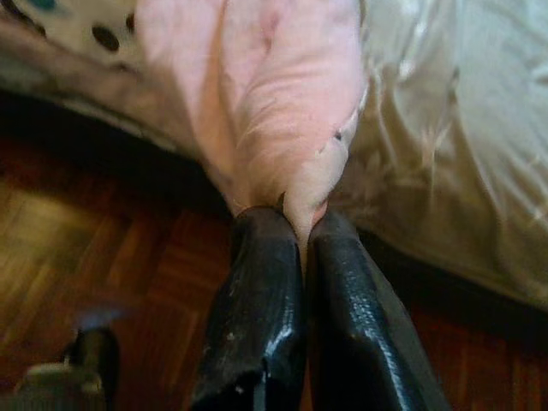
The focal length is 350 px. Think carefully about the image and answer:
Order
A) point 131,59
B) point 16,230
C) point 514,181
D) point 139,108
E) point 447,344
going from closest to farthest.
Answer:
point 131,59, point 139,108, point 514,181, point 16,230, point 447,344

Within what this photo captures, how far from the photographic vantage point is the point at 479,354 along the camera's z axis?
879 millimetres

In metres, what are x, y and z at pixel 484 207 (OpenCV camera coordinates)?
(0.287, 0.007, 0.448)

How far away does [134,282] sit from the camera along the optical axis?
2.182 ft

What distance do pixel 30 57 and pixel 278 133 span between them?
0.39 m

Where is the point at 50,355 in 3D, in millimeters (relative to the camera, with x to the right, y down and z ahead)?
(-372, 261, 583)

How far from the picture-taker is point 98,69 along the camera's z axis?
13.90 inches

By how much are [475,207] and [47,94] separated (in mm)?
562

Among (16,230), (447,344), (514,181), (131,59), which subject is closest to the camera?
(131,59)

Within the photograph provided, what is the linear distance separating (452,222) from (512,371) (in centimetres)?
72.5

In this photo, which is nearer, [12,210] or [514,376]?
[12,210]

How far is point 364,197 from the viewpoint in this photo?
0.47 m

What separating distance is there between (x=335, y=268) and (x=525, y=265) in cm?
62.5

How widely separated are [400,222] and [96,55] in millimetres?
430

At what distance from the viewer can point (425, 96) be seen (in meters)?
0.42

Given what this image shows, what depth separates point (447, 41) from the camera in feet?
1.54

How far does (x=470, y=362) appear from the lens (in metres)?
0.86

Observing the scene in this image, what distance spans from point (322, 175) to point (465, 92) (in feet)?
1.56

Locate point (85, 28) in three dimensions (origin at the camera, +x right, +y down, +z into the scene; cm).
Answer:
(-16.9, -16.1, 31.4)

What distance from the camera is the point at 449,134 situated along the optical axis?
0.42 m

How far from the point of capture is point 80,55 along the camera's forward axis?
13.36 inches

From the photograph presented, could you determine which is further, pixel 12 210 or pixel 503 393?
pixel 503 393

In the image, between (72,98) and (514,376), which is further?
(514,376)
